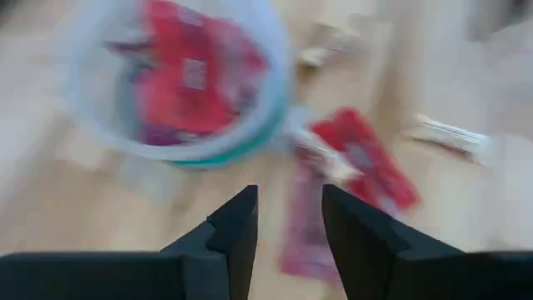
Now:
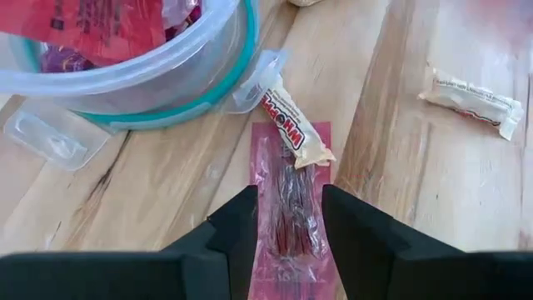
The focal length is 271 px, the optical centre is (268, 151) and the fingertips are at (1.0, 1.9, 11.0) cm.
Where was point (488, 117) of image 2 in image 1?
[464, 149]
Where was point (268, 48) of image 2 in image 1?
[295, 105]
